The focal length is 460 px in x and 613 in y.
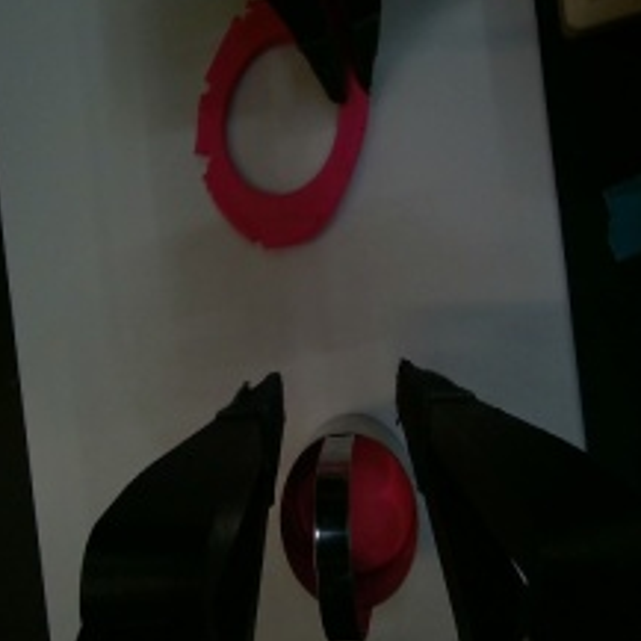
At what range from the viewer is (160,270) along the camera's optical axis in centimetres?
21.6

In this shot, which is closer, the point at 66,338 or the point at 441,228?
the point at 441,228

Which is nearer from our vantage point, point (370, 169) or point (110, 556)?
point (110, 556)

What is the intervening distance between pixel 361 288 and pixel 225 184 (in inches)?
2.78

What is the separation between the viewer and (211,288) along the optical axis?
21.2 cm

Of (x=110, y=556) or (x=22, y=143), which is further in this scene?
(x=22, y=143)

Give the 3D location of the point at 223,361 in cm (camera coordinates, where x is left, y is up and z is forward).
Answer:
(4.5, -1.4, 21.1)

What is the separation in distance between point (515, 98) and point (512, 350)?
0.252ft

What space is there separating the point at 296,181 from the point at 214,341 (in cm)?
6.6

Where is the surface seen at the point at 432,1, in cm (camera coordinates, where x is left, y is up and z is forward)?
(-4.7, 10.0, 19.6)

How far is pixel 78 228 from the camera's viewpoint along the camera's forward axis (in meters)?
0.22

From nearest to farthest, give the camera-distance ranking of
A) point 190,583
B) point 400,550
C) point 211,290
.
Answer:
1. point 190,583
2. point 400,550
3. point 211,290

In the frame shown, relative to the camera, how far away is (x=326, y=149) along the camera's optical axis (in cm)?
20.4

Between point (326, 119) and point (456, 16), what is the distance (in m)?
0.06

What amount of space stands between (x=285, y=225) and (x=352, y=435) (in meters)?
0.08

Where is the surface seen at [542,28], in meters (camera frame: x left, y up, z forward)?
(-0.089, 0.088, 0.189)

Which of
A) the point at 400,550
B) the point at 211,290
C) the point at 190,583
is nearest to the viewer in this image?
the point at 190,583

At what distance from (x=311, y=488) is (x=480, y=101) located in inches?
5.39

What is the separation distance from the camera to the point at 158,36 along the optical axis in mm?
218

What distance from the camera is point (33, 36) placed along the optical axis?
0.23 metres

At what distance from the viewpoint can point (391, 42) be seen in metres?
0.20

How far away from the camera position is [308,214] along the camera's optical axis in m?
0.20

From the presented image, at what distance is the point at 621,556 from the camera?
0.230 ft
